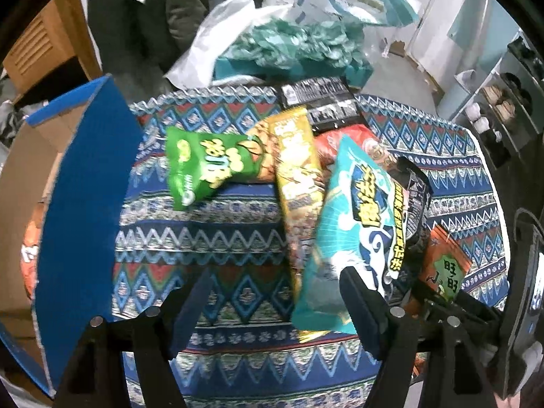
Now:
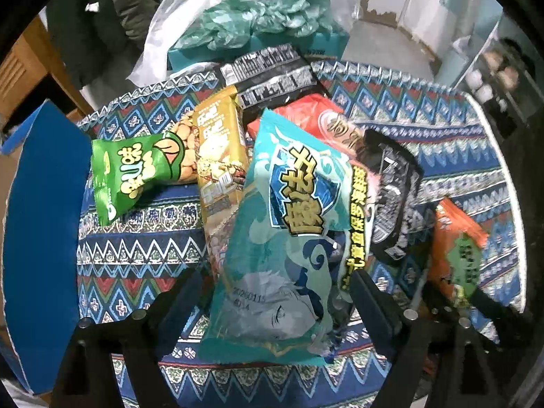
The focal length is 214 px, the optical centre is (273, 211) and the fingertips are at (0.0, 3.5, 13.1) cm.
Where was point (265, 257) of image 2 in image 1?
[348, 240]
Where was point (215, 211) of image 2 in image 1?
[297, 207]
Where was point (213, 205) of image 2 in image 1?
[296, 201]
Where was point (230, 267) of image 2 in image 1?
[322, 248]
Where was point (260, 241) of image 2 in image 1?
[345, 229]
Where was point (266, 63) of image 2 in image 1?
[322, 91]
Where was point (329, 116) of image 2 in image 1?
[371, 143]
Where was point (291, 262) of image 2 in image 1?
[362, 245]
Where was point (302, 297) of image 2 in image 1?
[368, 272]
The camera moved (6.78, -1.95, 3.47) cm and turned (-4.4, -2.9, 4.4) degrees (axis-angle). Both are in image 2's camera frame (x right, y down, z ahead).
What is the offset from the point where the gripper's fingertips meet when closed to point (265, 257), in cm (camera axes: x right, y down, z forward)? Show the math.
Match in image 1: (348, 240)
Lens distortion: small
Corrected for the turn = (348, 240) rotated by (4.4, 2.9, -4.4) degrees = (361, 218)
Parallax in x = 361 - 265 = 96 px
Pixels from centre = 361 - 273 = 88 px
Depth = (focal length · move right - pixels from centre · move ahead) / parallax = (214 · 6.78 - 88 · 3.47) / 96 = (1450.92 - 305.36) / 96 = 1145.56 / 96 = 11.9 cm
Right of the camera = (x - centre x) · depth / focal length = (265 - 273) · 11.9 / 214 = -0.4 cm
Down from the camera = (y - centre y) · depth / focal length = (257 - 211) · 11.9 / 214 = 2.6 cm
Offset = (right, down, depth) - fingertips = (-0.4, 2.6, 11.9) - (0.0, 3.5, 13.1) = (-0.4, -0.9, -1.2) cm
Between the fingers? maybe
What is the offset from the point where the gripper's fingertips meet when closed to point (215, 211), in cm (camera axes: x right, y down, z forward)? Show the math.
Match in image 1: (297, 207)
Lens distortion: small
Corrected for the turn = (297, 207) rotated by (4.4, 2.9, -4.4) degrees = (307, 188)
Parallax in x = 307 - 215 = 92 px
Pixels from centre = 307 - 273 = 34 px
Depth = (focal length · move right - pixels from centre · move ahead) / parallax = (214 · 6.78 - 34 · 3.47) / 92 = (1450.92 - 117.98) / 92 = 1332.94 / 92 = 14.5 cm
Right of the camera ≈ -4.1 cm
Down from the camera ≈ 0.0 cm
Offset = (right, down, depth) - fingertips = (-4.1, 0.0, 14.5) - (0.0, 3.5, 13.1) = (-4.1, -3.5, 1.4) cm
Between the fingers? no
